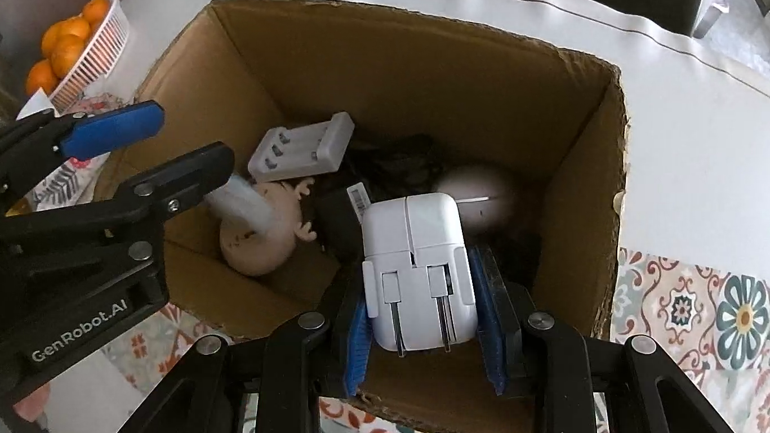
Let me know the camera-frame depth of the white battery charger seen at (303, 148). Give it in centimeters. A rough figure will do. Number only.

24

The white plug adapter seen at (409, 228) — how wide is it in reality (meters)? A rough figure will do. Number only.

0.03

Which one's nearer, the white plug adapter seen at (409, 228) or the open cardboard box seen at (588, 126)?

white plug adapter

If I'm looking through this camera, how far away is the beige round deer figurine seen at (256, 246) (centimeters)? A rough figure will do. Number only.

21

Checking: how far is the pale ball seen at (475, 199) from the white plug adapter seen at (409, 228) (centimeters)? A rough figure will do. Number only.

14

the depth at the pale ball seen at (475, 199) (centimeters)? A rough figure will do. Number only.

23

